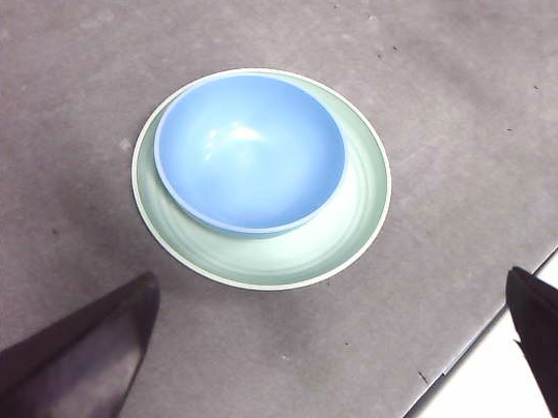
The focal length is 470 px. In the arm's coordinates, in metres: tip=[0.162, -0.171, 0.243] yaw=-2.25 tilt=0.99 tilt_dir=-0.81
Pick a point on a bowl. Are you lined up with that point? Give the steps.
Bowl: at (250, 152)
Spot straight below the gripper: (270, 415)
Error right in the image ≈ -0.034 m
Error up in the image ≈ 0.197 m
Image right, in the arm's axes = (cos(yaw), sin(yaw)) = (cos(-2.25), sin(-2.25)) = (-0.628, -0.778)
Image up, in the arm's axes = (-sin(yaw), cos(yaw)) = (0.778, -0.628)
Move = error right · image right + error up · image up = -0.034 · (-0.628, -0.778) + 0.197 · (0.778, -0.628) = (0.175, -0.097) m
Goal = tip + move = (0.162, -0.171) + (0.175, -0.097) = (0.337, -0.268) m
Distance to move = √(0.175² + (-0.097)²) = 0.200 m
Lined up (within 0.02 m)? 0.200 ≥ 0.02, so no
